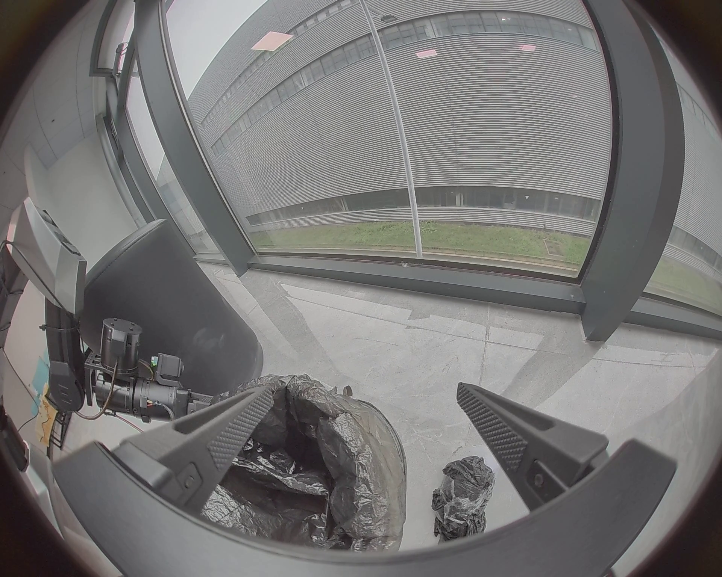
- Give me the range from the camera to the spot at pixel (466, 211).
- approx. 42.3 cm
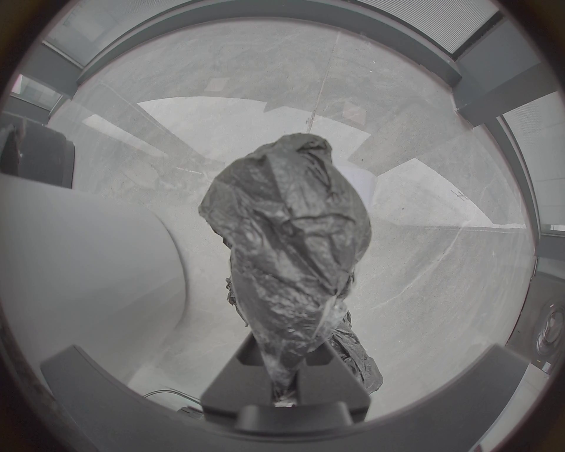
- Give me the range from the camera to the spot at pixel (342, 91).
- approx. 13.8 cm
